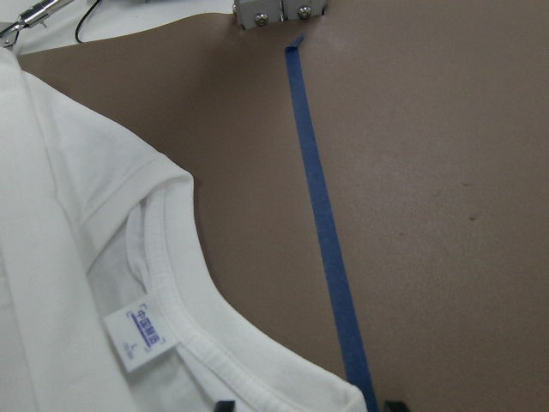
Of the spot at <141, 45> and the spot at <54, 206>, the camera is closer to the spot at <54, 206>.
The depth of the spot at <81, 87> is 29.8 cm.
Measured from the camera, the spot at <152, 182> is 23.8 cm away.
Measured from the camera, the spot at <313, 275> is 19.4 cm away.
The Euclidean distance from the spot at <210, 54> to the spot at <54, 206> measures 15.6 cm.
